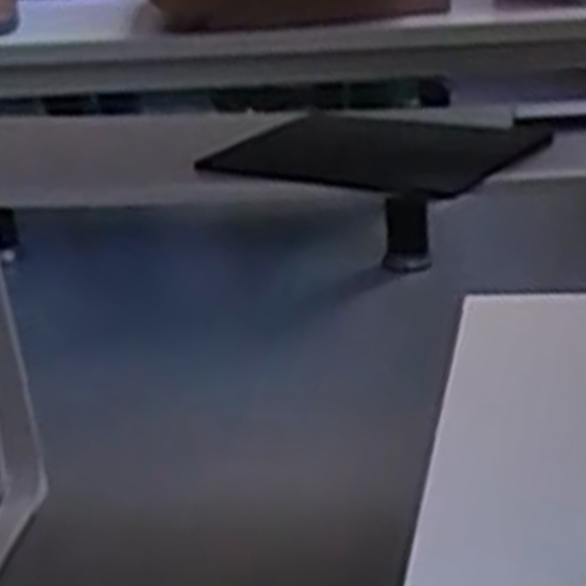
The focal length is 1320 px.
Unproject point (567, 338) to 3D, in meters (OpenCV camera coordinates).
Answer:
(0.134, 0.022, 0.635)

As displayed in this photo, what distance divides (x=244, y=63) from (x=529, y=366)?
77.3cm

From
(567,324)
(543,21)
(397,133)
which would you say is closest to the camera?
(567,324)

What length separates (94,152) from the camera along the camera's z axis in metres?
1.485

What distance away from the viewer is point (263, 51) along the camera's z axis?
4.422 feet

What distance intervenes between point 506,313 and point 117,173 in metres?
0.886

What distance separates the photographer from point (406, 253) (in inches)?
93.66

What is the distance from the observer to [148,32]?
1.339 m

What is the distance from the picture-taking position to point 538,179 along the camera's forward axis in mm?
1385

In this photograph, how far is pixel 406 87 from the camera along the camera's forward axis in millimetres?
1380

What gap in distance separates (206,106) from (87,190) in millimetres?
177

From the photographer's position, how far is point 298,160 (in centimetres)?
140.5

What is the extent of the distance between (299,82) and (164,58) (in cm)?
14.0

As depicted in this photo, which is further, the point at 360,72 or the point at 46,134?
the point at 46,134

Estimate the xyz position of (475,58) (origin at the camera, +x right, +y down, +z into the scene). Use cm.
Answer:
(18.5, -23.7, 133.8)

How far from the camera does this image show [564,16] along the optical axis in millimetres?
1254

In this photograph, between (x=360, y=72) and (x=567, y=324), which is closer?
(x=567, y=324)

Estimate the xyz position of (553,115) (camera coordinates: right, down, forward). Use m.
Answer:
(0.295, -0.202, 1.487)

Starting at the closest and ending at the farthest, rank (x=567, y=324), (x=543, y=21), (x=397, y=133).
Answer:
(x=567, y=324), (x=543, y=21), (x=397, y=133)

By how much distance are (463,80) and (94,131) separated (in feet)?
1.349

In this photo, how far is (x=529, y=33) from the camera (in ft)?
4.172

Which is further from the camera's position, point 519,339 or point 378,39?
point 378,39

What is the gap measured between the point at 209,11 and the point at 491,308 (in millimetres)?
715
